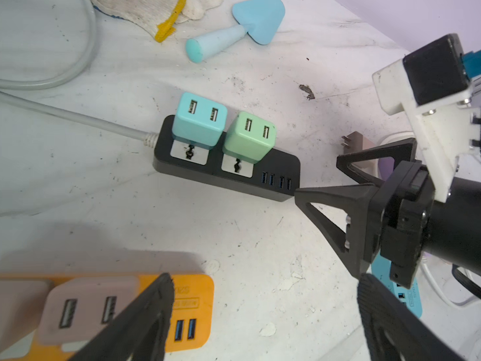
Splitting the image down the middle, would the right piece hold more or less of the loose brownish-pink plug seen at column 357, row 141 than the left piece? more
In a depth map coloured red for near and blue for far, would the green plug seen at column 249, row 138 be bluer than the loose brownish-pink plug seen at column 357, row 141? no
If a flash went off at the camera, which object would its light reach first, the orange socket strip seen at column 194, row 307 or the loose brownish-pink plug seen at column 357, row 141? the orange socket strip
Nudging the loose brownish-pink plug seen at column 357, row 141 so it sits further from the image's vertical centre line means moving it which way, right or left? right
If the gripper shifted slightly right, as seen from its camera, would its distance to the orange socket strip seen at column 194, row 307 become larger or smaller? larger
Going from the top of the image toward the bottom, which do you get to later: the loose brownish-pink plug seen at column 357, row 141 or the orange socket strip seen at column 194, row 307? the orange socket strip
